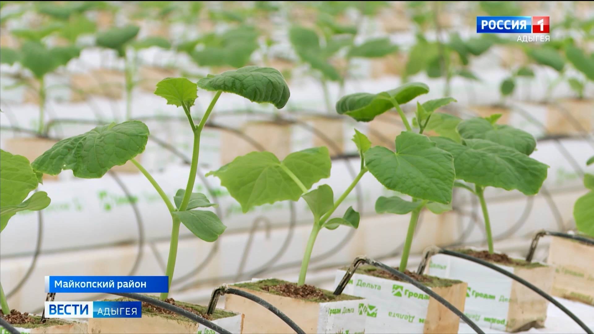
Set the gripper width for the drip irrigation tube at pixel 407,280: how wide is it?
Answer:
around 0.5 centimeters
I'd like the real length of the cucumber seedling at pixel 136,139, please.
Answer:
around 21.8 centimeters
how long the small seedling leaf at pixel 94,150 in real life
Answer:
around 10.0 centimeters
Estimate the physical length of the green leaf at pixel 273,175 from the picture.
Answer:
around 12.6 centimeters
